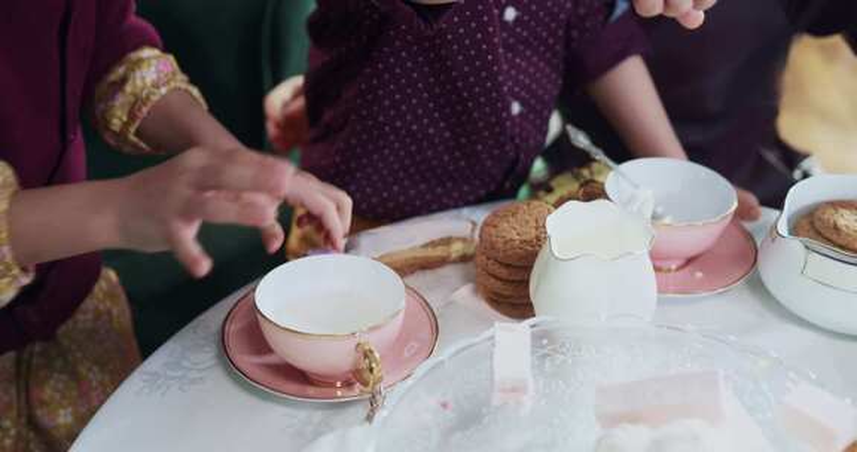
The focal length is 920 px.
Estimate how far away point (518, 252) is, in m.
0.922
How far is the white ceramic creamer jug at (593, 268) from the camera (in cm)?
82.3
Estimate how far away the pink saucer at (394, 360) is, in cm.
85.0
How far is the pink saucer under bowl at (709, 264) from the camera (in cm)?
98.5
